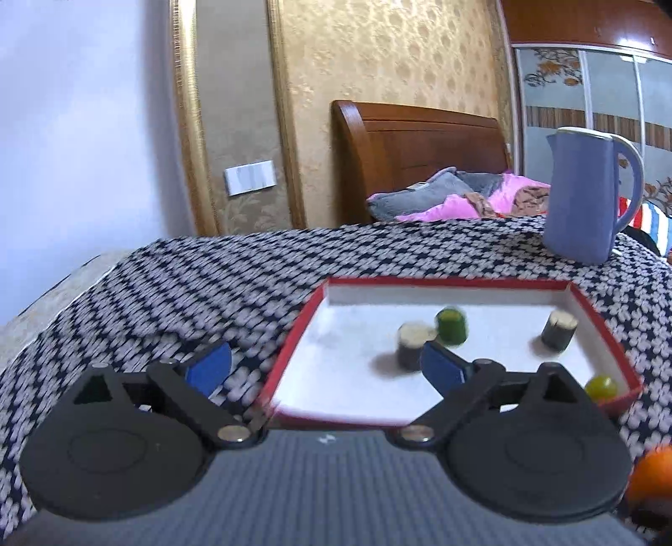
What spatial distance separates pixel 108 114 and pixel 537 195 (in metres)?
2.043

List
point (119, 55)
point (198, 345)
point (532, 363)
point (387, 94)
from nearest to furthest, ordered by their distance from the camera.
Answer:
point (532, 363)
point (198, 345)
point (119, 55)
point (387, 94)

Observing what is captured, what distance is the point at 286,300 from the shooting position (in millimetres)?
405

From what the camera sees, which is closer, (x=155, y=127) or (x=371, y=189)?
(x=155, y=127)

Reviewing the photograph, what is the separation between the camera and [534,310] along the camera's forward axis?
0.307m

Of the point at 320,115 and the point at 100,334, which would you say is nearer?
the point at 100,334

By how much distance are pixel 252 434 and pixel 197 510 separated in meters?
0.024

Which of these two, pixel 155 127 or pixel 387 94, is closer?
pixel 155 127

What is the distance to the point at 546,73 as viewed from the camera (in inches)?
86.70

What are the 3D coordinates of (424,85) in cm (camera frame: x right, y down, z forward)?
(55.7, -103.7, 149.6)

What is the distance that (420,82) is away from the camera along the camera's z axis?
1.466 metres

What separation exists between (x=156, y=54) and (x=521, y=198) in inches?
68.81

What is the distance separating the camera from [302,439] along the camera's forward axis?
0.194 ft

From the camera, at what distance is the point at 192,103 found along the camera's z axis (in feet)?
2.550

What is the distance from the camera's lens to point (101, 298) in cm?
45.2

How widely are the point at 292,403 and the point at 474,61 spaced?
8.363 feet

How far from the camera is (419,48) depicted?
140.3cm

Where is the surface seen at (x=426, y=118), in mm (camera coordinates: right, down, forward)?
(532, -789, 1458)

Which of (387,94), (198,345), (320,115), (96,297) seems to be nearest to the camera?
(198,345)

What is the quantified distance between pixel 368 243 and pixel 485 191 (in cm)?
119.6

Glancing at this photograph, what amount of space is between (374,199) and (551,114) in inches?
112.33

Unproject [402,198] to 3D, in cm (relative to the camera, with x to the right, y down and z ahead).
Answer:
(30.0, -27.0, 117.9)

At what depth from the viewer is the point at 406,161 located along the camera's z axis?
53.20 inches
